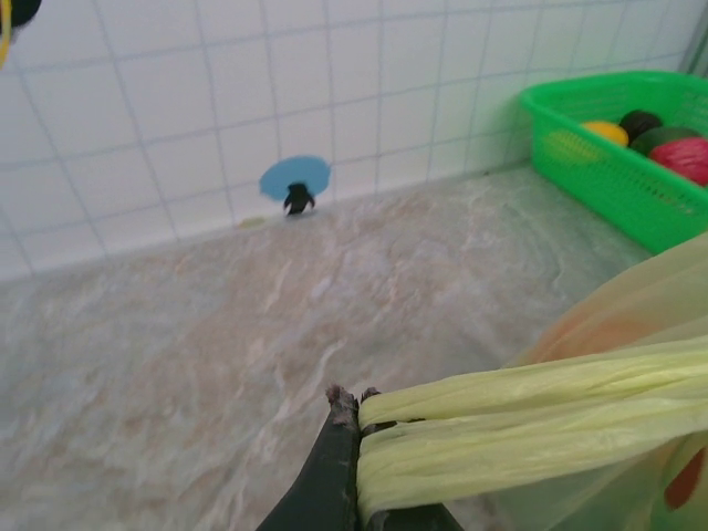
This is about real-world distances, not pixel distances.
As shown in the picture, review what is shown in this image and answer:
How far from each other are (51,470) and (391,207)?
0.41m

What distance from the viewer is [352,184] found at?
571 millimetres

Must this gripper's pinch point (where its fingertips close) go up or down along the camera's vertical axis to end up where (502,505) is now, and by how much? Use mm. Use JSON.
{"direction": "down", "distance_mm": 107}

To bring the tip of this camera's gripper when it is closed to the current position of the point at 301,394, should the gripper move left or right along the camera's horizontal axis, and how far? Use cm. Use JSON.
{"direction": "left", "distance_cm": 4.1}

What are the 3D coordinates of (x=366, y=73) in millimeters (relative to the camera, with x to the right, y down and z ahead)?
(16, -220, 491)

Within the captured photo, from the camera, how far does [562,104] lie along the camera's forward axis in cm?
57.9

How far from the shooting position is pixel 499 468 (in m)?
0.07

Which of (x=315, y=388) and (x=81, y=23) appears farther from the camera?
(x=81, y=23)

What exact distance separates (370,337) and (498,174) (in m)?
0.34

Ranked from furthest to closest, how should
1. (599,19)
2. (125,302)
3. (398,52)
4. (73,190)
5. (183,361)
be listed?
(599,19), (398,52), (73,190), (125,302), (183,361)

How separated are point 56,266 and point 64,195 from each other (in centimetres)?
8.5

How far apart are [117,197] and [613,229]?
548mm

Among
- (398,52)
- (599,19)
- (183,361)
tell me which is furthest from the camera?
(599,19)

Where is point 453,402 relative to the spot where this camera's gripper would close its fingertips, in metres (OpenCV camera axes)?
(0.017, -0.008, -0.017)

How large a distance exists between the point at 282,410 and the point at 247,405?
0.03m

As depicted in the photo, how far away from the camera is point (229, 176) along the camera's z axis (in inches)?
19.72

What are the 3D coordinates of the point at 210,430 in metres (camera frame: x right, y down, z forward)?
(-0.102, 0.117, 0.310)

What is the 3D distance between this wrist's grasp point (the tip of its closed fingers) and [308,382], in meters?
0.25

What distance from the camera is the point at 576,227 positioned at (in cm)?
48.8

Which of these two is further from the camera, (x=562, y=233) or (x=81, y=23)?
(x=562, y=233)

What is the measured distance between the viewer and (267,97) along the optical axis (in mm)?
465

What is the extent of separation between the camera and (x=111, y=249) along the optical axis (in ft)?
1.63

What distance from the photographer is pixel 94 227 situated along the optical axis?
47.5 cm

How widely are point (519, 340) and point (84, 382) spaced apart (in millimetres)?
358

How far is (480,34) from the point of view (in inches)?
20.26

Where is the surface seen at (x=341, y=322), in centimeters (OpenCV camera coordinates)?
(-1.0, 4.9, 38.7)
